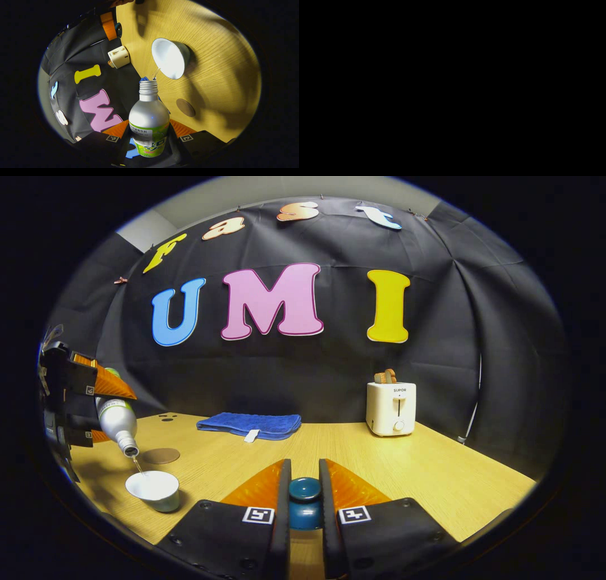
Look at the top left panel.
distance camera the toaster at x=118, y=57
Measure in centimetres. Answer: 52.1
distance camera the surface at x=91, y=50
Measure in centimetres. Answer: 50.8
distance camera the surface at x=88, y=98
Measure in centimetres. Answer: 47.0
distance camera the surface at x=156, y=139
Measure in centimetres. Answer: 8.7
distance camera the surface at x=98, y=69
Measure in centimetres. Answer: 59.4
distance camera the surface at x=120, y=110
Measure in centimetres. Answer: 51.0
